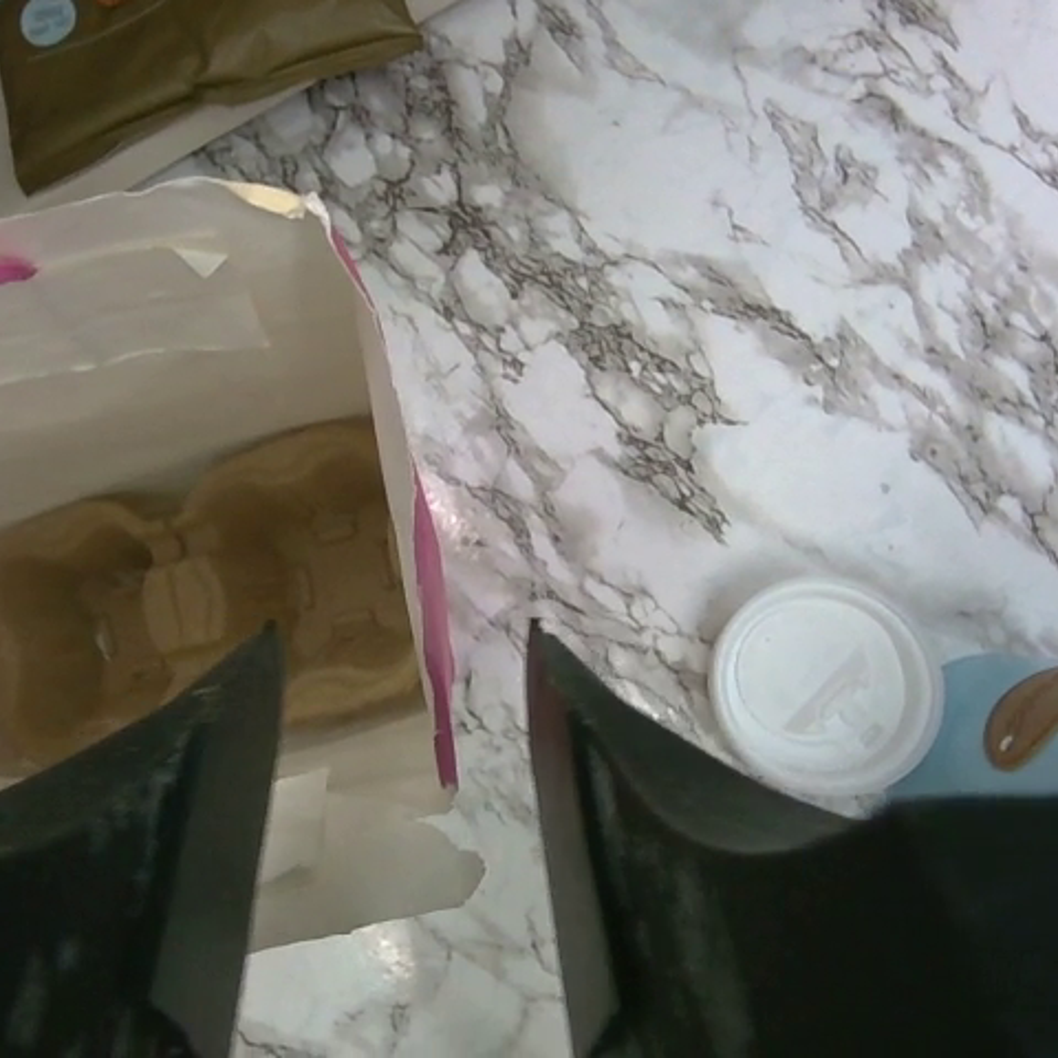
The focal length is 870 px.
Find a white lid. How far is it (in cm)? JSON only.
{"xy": [825, 684], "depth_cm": 37.5}
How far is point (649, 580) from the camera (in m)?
0.405
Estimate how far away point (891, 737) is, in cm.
36.4
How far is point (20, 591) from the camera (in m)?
0.376
